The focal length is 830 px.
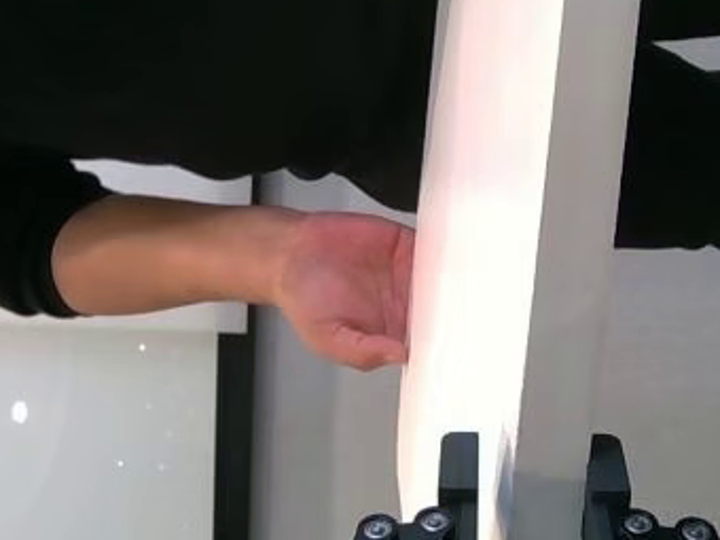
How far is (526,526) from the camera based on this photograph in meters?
0.181

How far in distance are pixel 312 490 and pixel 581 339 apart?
1.188 meters

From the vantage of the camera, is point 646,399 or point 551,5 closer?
point 551,5

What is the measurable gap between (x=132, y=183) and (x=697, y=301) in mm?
864

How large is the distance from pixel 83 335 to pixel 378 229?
34.86 inches

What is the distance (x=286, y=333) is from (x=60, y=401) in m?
0.344

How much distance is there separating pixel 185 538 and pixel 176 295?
895mm

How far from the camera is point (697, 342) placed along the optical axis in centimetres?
128.1

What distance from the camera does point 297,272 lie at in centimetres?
49.1

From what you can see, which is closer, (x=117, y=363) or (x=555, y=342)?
(x=555, y=342)

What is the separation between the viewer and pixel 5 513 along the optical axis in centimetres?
132.4

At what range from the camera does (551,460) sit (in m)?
0.179

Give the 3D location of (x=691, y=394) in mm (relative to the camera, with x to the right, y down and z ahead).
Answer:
(538, 204, 1297)

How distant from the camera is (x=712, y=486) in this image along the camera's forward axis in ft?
4.355

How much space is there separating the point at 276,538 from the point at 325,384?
0.848 feet

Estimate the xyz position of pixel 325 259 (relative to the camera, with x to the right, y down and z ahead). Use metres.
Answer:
(-0.019, -0.006, 0.491)

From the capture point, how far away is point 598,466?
0.178 meters

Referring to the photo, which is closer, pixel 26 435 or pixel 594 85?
pixel 594 85

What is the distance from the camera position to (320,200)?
1.222 meters

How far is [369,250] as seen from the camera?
1.628ft

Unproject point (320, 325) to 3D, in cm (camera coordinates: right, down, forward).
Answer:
(-2.1, 3.1, 48.6)
